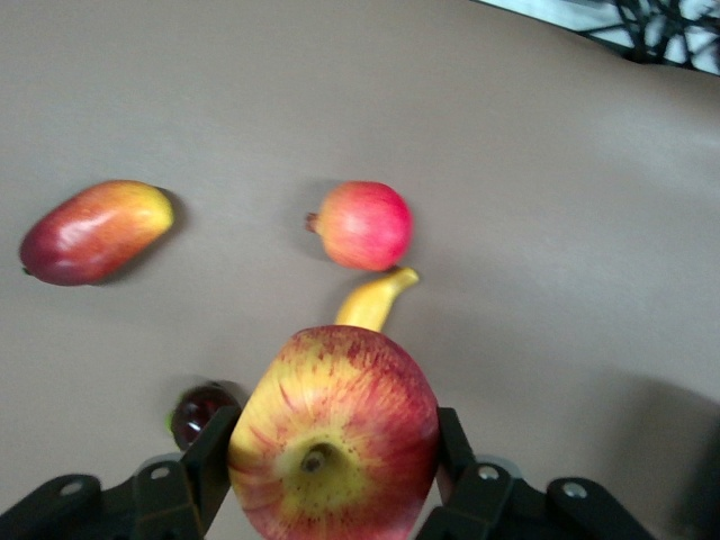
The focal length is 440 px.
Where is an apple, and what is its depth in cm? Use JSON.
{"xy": [333, 449], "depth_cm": 12.8}
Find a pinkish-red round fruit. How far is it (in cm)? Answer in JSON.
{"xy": [363, 219], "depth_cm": 33.1}
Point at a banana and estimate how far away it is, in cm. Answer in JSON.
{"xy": [366, 306], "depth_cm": 37.6}
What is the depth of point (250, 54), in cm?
38.0
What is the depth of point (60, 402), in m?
0.40
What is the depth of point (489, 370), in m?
0.42
